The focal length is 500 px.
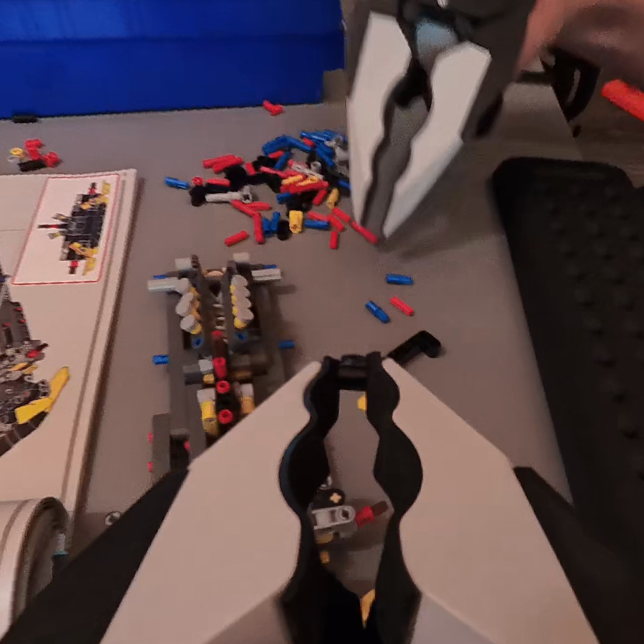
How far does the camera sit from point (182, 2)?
40.4 centimetres

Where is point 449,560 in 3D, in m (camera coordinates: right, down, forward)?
(0.020, 0.037, 0.070)

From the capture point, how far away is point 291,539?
75 millimetres

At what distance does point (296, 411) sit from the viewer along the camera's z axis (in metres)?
0.110

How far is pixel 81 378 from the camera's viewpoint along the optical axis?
0.263 meters

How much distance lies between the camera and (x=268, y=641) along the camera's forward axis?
60 millimetres

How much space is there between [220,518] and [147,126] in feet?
1.374

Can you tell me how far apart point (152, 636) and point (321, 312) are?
0.808ft

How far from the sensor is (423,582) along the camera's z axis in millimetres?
66

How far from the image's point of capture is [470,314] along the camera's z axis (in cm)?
30.2

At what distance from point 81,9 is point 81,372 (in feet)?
0.870

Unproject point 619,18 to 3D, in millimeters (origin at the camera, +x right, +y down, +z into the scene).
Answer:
(184, -177, 340)

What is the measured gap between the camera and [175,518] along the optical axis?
0.081 meters

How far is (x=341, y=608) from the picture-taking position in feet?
0.574

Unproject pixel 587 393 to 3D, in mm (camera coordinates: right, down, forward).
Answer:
(131, 38, 236)
